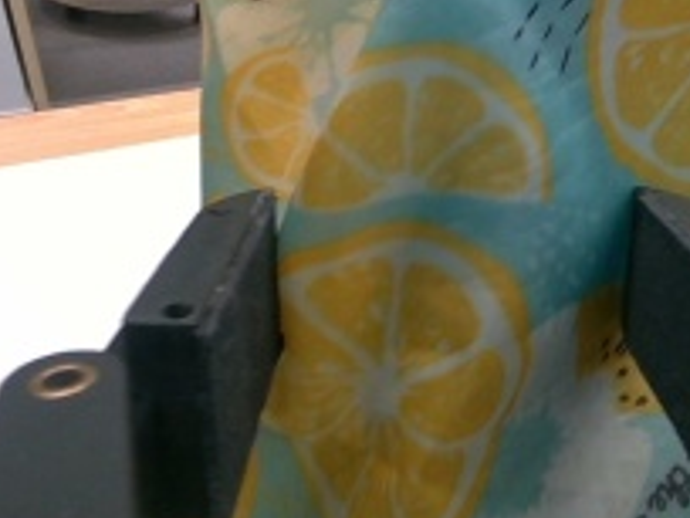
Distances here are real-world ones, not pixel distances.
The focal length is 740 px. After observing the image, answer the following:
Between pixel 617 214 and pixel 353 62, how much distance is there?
3.9 centimetres

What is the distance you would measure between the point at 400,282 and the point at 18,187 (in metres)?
0.413

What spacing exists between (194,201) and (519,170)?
375 millimetres

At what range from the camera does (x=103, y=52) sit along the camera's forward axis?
180.7cm

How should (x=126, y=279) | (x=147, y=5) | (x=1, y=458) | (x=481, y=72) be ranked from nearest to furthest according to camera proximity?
(x=1, y=458), (x=481, y=72), (x=126, y=279), (x=147, y=5)

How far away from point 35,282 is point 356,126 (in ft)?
1.132

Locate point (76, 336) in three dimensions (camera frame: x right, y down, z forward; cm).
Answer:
(-12.9, 3.7, 36.4)

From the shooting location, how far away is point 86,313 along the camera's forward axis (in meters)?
0.375

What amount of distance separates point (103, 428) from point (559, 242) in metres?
0.056

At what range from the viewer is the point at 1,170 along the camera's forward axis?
458mm

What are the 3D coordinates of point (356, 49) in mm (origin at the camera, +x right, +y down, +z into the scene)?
(1, -25, 84)

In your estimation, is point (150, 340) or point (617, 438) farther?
point (617, 438)

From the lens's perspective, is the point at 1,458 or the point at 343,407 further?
the point at 343,407

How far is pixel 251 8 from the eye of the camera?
0.310 feet

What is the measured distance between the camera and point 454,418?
9.6 cm

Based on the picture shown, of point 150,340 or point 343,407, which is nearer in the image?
point 150,340

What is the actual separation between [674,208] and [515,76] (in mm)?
26

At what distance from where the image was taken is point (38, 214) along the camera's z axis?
0.428 meters

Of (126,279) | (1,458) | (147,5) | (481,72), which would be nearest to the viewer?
(1,458)

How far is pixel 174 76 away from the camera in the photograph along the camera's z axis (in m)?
1.744

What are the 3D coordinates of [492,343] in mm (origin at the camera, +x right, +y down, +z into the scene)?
(20, 11, 99)

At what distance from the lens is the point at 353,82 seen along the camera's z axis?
0.276 feet

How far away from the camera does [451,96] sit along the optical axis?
82 millimetres
